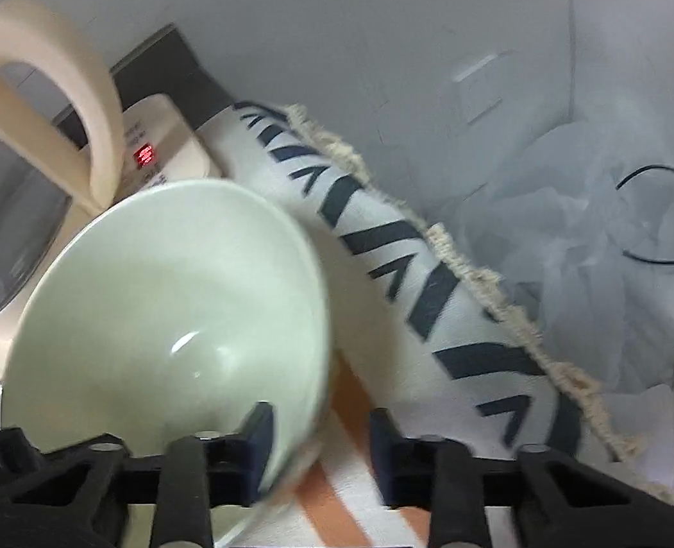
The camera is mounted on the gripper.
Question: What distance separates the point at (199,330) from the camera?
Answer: About 21.3 centimetres.

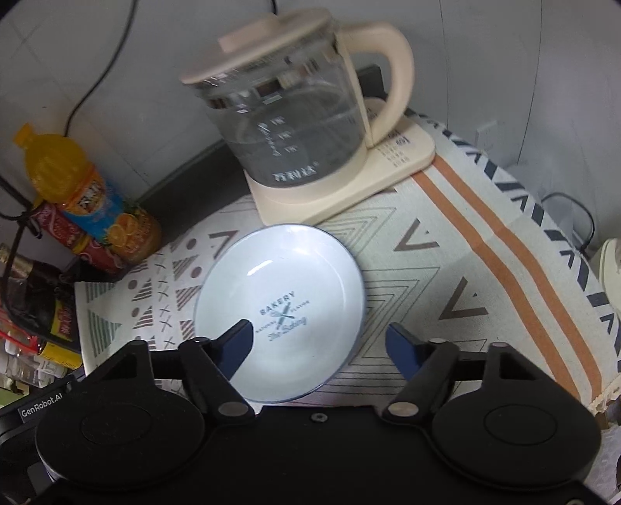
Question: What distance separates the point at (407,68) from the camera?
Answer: About 21.7 centimetres.

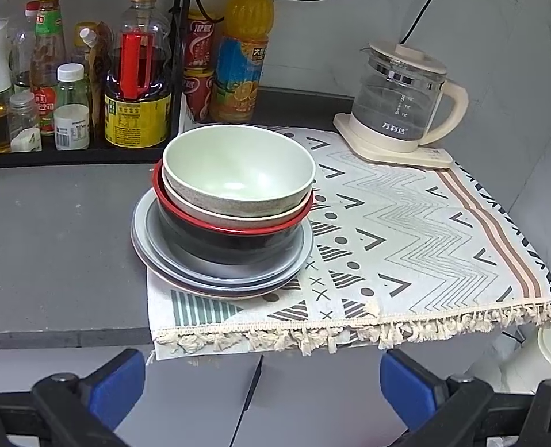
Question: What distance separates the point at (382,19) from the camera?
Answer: About 75.6 centimetres.

